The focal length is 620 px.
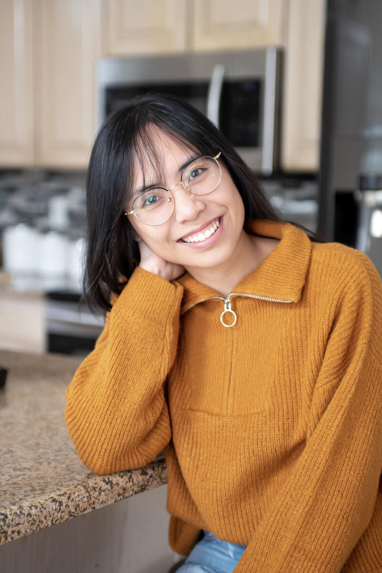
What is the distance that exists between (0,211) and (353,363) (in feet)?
11.5

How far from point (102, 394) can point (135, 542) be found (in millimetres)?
350

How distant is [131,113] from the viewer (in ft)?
3.59

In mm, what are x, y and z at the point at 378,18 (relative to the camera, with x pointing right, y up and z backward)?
(620, 885, -2037)

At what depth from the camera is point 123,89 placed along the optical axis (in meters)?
2.92

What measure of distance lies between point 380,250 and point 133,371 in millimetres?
1363

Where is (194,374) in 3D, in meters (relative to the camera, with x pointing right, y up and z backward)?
(0.01, -0.16, -1.11)

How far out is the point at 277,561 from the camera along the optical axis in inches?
35.2

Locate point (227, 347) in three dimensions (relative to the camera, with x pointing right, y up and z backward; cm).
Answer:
(6, -11, -109)

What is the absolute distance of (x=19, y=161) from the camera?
3395 millimetres

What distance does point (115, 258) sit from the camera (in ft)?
3.89

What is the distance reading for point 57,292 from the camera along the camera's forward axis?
10.2ft

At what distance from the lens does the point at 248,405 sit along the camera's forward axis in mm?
1037

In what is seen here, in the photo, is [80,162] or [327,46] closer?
[327,46]

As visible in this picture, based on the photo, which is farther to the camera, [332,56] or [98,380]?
[332,56]

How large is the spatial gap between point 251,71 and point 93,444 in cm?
201

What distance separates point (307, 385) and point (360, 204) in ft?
4.49

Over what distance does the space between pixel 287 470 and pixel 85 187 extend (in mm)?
639

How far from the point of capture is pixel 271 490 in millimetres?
1009

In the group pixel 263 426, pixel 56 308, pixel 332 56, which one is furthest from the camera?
pixel 56 308

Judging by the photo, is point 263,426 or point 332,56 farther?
point 332,56

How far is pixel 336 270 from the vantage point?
3.35ft

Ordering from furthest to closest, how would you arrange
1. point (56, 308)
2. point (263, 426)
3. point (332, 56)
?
1. point (56, 308)
2. point (332, 56)
3. point (263, 426)
